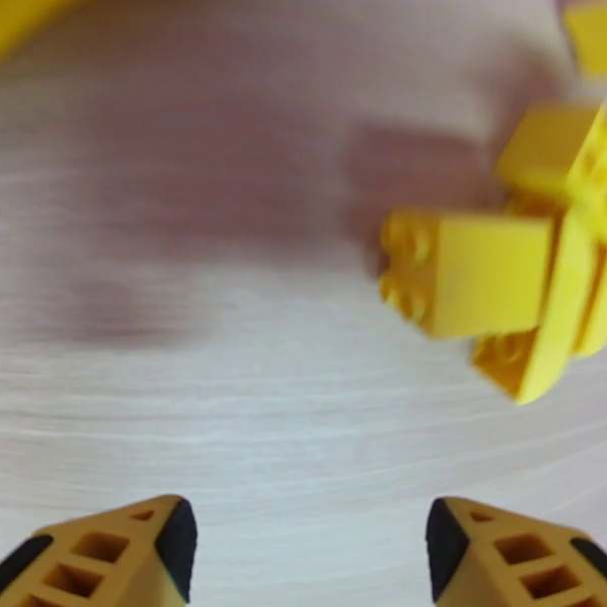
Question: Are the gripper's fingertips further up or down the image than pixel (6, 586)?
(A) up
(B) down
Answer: A

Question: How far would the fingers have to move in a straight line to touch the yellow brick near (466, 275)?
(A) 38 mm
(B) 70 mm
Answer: B

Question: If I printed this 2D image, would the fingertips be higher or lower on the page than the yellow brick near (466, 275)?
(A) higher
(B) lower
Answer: B

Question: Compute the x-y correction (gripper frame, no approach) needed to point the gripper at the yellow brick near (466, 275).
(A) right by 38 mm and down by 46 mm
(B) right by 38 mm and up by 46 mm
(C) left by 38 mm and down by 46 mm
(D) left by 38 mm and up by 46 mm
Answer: B

